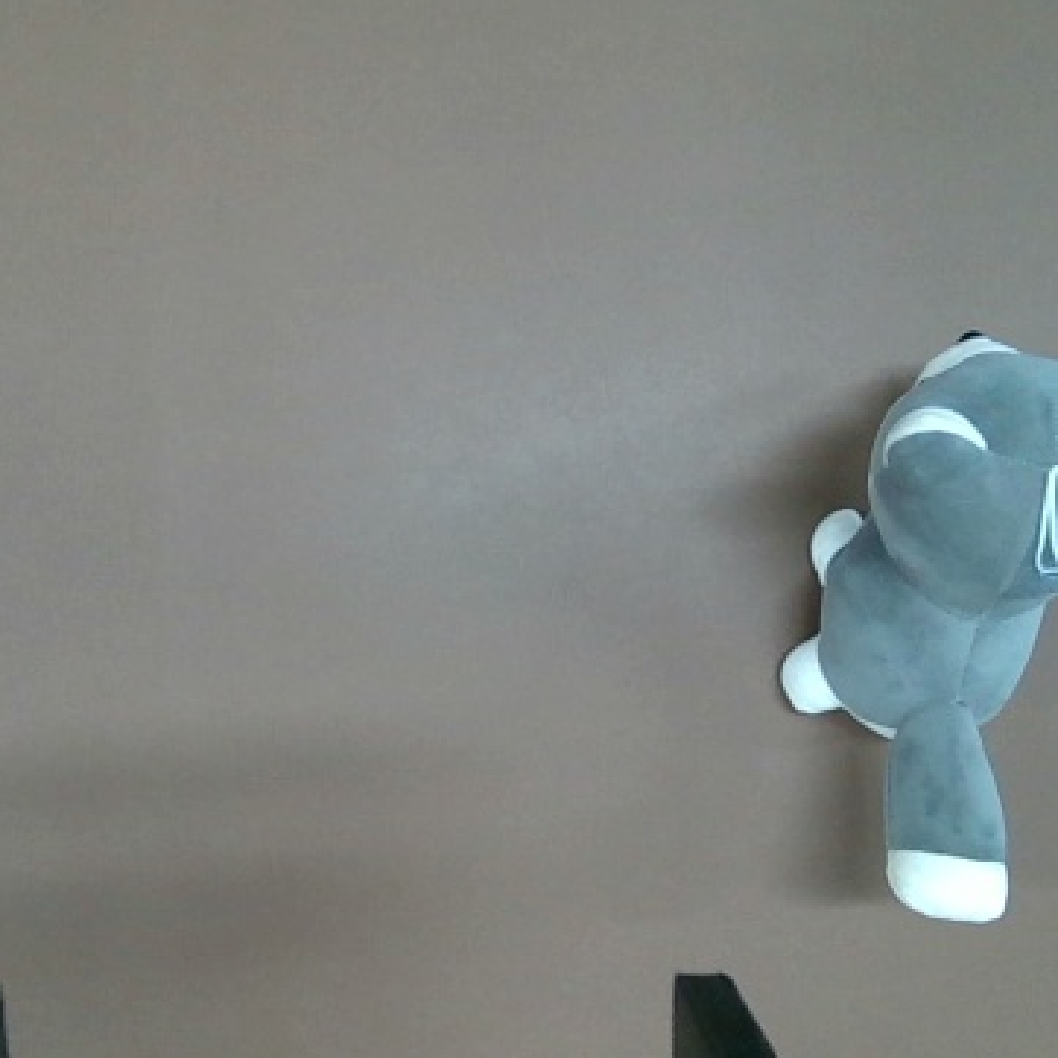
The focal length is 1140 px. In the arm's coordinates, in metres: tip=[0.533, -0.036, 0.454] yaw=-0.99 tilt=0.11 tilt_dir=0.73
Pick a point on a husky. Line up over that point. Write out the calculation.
Husky: pixel (980, 597)
Going straight down, the gripper lands at: (404, 691)
Gap right in the picture ≈ 0.263 m
Gap up in the picture ≈ 0.049 m
Picture right, in the arm's axes = (cos(yaw), sin(yaw)) = (cos(-0.99), sin(-0.99)) = (0.549, -0.836)
Picture up, in the arm's axes = (-sin(yaw), cos(yaw)) = (0.836, 0.549)
Move = gap right × picture right + gap up × picture up = 0.263 × (0.549, -0.836) + 0.049 × (0.836, 0.549) = (0.185, -0.193) m
New position = tip + move = (0.533, -0.036) + (0.185, -0.193) = (0.718, -0.229) m
Length of the move = √(0.185² + (-0.193)²) = 0.267 m
Lined up before moving (within 0.02 m)? 0.267 ≥ 0.02, so no
